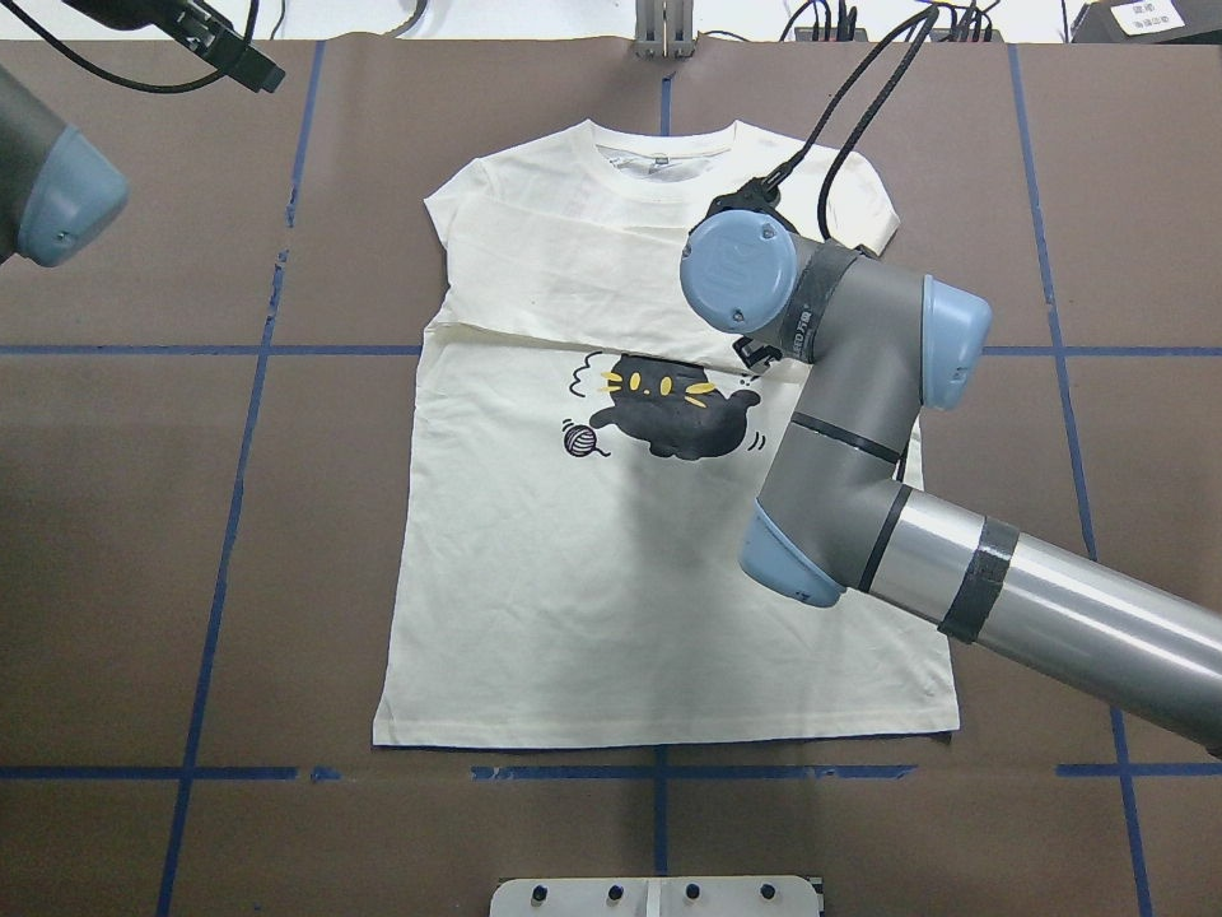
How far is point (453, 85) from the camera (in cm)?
102.1
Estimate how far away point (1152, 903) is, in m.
0.729
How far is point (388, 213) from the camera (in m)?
0.948
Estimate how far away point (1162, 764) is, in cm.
76.4
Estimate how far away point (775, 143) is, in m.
0.982
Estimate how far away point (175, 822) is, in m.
0.735
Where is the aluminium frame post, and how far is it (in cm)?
(663, 28), 99.1 cm
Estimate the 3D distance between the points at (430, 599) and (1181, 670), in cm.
59.2
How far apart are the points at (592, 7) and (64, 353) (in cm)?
77.3
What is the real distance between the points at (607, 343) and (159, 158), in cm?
54.7
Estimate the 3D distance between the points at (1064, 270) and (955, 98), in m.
0.248
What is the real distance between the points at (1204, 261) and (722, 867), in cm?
77.9
